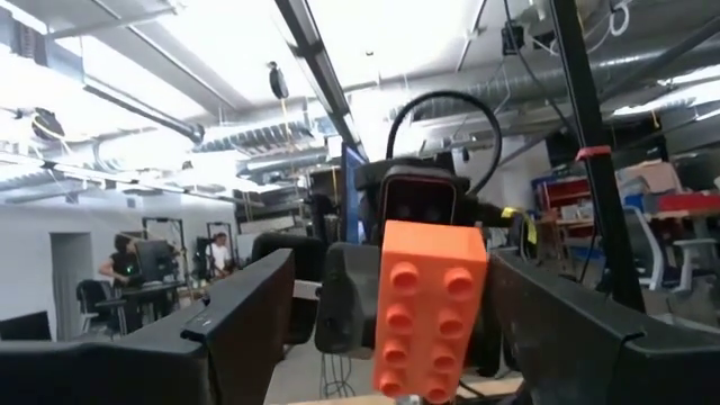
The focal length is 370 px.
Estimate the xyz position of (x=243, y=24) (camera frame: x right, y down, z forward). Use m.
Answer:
(-1.039, -1.583, 3.155)

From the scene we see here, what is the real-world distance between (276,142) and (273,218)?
1.259 m

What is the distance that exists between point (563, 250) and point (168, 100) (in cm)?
521.0

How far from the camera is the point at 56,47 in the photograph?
2.788m

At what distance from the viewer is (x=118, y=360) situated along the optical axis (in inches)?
1.47

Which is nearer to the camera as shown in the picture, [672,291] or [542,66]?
[672,291]

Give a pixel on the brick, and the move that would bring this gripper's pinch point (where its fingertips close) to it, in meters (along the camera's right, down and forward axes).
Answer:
(431, 308), offset (0.012, 0.014, 0.007)

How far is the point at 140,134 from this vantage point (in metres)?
4.253

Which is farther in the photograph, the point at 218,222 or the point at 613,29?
the point at 218,222

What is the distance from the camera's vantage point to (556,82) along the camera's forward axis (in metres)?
3.680

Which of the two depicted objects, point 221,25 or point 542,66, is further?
point 542,66

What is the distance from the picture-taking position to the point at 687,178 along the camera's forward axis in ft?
15.185

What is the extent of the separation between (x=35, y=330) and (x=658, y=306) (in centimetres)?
646.8

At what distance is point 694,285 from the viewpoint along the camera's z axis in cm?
269.5

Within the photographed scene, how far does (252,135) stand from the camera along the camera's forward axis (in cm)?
463.6

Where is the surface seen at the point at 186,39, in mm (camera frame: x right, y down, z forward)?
(-1591, -1495, 3255)

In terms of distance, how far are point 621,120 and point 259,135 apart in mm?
5039

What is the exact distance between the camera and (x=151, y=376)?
0.139 feet
